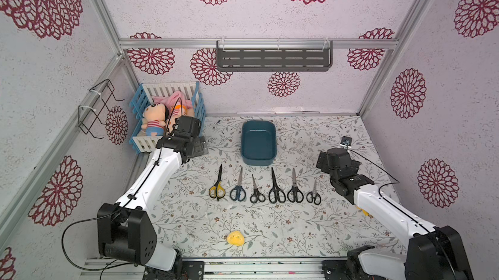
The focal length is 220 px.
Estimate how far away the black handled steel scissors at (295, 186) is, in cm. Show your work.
Endpoints: (295, 170), (295, 201)
Physical span ≈ 13.8 cm
Span in the image = 201 - 170 = 31 px
Distance = focal length * physical span / span in the image = 220 * 13.8 / 31 = 97.9 cm
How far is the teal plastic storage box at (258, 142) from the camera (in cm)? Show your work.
Endpoints: (240, 142), (276, 142)
Physical span ≈ 17.6 cm
Span in the image = 276 - 240 = 36 px
Distance = focal length * physical span / span in the image = 220 * 17.6 / 36 = 107.6 cm
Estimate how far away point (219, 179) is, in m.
0.985
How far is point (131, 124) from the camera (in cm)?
106.9
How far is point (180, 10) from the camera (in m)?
0.872
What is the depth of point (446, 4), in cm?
75.2
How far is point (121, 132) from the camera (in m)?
1.015
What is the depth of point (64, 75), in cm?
68.6
